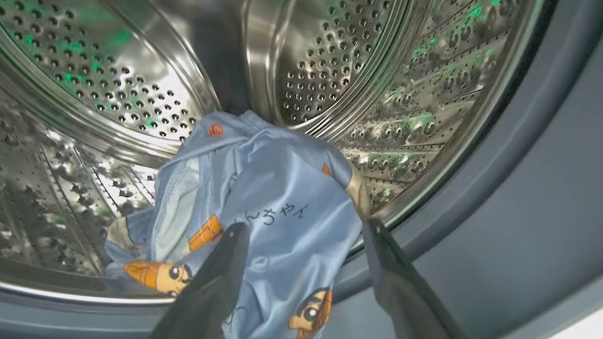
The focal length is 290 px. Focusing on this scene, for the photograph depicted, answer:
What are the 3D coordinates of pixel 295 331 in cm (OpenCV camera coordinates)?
(-0.3, 8.6, 15.1)

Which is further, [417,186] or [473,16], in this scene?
[473,16]

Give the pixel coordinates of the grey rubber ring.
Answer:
(526, 195)

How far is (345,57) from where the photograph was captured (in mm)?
393

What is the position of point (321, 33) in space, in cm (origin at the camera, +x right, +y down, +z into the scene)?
(2.5, -17.3, 36.9)

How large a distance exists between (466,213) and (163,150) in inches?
16.57

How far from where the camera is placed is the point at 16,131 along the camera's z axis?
31.8 cm

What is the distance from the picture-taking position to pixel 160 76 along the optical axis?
389 mm

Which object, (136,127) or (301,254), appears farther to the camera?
(136,127)

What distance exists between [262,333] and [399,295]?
0.335 feet

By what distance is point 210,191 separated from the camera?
215mm

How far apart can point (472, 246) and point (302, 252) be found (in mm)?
87

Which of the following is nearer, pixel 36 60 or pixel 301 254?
pixel 301 254

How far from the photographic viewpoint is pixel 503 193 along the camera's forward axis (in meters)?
0.123

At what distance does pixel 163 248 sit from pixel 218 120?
0.377ft

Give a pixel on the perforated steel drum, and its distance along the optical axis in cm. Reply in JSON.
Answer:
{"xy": [86, 60], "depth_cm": 36.0}

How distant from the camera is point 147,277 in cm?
18.8

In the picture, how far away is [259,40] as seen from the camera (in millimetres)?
363

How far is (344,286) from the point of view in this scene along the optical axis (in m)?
0.175
